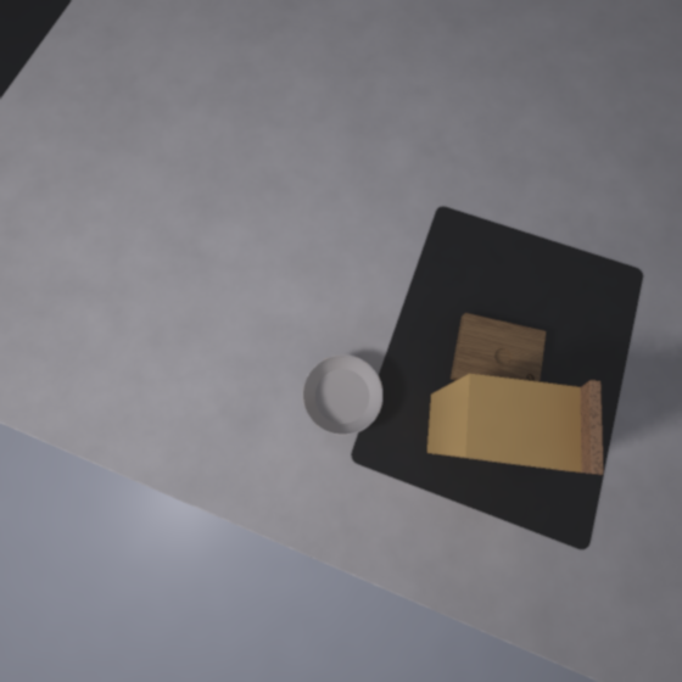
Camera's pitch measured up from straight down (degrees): 14
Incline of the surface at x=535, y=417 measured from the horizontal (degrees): 0
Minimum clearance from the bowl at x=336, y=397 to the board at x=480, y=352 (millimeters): 81
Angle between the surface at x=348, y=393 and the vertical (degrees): 90
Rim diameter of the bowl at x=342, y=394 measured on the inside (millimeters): 82
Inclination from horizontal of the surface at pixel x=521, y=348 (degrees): 0
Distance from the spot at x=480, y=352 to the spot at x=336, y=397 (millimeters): 165
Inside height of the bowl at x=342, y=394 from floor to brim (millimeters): 18
